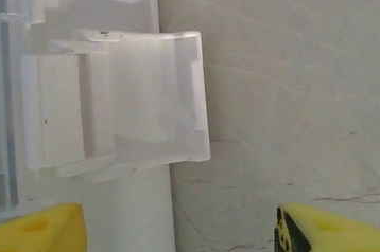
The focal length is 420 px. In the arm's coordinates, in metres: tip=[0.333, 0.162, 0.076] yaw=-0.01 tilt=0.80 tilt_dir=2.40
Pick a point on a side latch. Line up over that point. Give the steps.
Side latch: pixel (145, 94)
Spot straight below the gripper: (291, 175)
Gap right in the image ≈ -0.041 m
Gap up in the image ≈ 0.029 m
Image right, in the arm's axes = (cos(yaw), sin(yaw)) = (cos(-0.01), sin(-0.01)) = (1.000, -0.010)
Image up, in the arm's axes = (-sin(yaw), cos(yaw)) = (0.010, 1.000)
Move = gap right × image right + gap up × image up = -0.041 × (1.000, -0.010) + 0.029 × (0.010, 1.000) = (-0.041, 0.029) m
Target = tip + move = (0.333, 0.162) + (-0.041, 0.029) = (0.292, 0.191) m
Distance to move = √((-0.041)² + 0.029²) = 0.050 m
Already lined up (within 0.02 m)? 0.050 ≥ 0.02, so no
